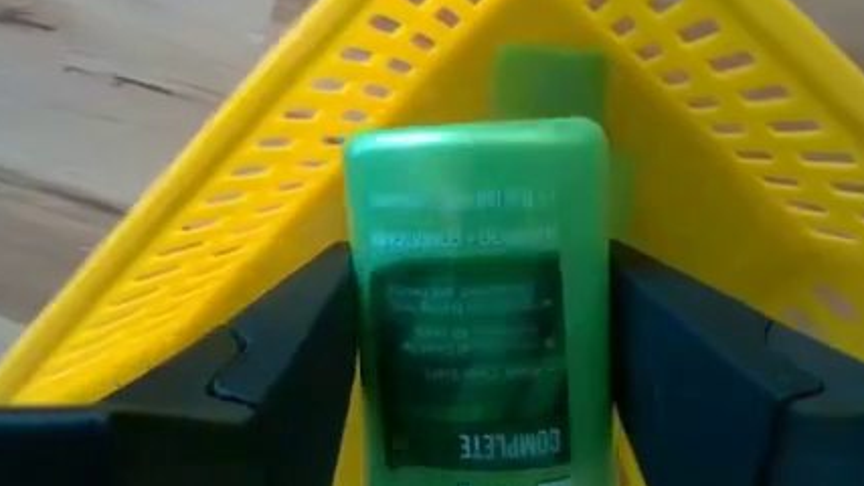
the green bottle at (x=474, y=314) left/right from fingers: left 0.3 centimeters
the green bottle at (x=474, y=314) depth: 8.7 centimeters
